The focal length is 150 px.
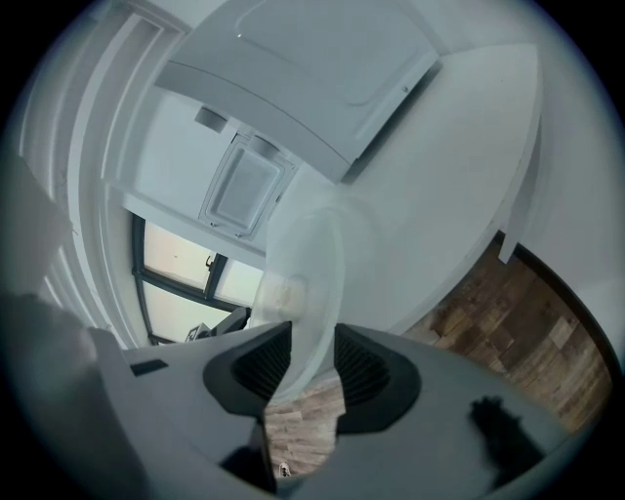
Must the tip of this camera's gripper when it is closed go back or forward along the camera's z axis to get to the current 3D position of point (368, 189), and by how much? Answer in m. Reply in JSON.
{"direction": "forward", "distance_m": 0.051}

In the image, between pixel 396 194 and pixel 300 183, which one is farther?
pixel 300 183

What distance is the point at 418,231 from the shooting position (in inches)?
3.83

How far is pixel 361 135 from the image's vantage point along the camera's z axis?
14.9 centimetres

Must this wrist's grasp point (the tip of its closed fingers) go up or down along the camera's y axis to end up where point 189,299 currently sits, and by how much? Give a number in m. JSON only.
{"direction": "down", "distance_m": 0.446}

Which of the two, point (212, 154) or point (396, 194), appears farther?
point (212, 154)

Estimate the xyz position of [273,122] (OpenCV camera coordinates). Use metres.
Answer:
(-0.041, -0.130, 0.119)

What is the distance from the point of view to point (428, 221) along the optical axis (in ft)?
0.305

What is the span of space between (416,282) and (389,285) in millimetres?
21

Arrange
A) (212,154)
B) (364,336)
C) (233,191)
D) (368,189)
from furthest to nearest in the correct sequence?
1. (212,154)
2. (233,191)
3. (368,189)
4. (364,336)

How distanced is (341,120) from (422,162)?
100 millimetres

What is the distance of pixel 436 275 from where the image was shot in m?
0.079

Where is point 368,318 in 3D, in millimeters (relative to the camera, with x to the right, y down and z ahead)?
(43, 54, 107)

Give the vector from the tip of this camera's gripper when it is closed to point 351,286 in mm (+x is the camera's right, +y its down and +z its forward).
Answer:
(41, -20, 26)

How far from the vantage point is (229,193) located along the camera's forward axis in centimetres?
47.6

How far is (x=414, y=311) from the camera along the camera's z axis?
0.084 m

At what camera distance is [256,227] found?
565 mm

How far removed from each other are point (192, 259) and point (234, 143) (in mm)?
1134

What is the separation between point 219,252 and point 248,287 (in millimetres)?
680

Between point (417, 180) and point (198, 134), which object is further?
point (198, 134)

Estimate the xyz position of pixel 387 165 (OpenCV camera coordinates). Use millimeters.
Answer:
(83, -97, 144)

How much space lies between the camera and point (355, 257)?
14.0 centimetres

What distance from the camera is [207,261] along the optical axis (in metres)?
1.128

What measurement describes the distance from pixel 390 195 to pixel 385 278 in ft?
0.266

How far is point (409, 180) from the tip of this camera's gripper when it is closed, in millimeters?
153

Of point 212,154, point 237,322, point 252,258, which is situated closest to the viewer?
point 237,322

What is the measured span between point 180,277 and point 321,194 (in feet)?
5.332
